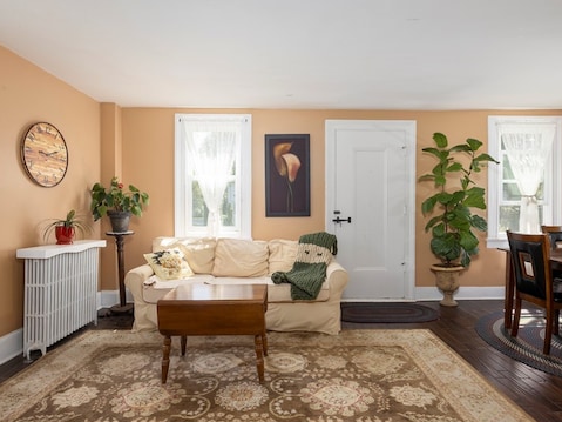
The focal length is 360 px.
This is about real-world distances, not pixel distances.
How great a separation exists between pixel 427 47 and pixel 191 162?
9.18 feet

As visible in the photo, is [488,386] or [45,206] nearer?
[488,386]

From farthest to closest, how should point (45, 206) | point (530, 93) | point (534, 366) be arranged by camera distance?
point (530, 93) → point (45, 206) → point (534, 366)

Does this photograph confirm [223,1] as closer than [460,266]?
Yes

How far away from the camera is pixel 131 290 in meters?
3.32

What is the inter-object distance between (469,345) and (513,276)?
2.61 feet

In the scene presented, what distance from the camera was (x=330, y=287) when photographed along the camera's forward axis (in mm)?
3315

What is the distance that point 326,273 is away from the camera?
348 cm

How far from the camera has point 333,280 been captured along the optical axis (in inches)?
131

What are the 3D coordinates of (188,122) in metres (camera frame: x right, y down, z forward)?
(-1.14, -1.08, 4.39)

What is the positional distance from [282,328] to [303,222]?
1491 millimetres

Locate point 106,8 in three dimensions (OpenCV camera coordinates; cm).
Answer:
(-108, -124, 219)

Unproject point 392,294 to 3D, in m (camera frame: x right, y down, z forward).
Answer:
(1.38, 1.04, 4.50)

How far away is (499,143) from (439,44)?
8.11ft

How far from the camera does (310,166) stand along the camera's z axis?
14.6ft

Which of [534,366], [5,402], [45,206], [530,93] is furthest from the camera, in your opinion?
[530,93]

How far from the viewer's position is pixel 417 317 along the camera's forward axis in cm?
381

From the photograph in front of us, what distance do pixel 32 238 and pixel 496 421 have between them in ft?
11.9

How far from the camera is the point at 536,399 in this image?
2.24m

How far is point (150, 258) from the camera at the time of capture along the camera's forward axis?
11.8 ft

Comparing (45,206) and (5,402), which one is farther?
(45,206)

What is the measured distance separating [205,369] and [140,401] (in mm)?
523

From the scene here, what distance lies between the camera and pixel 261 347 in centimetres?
239
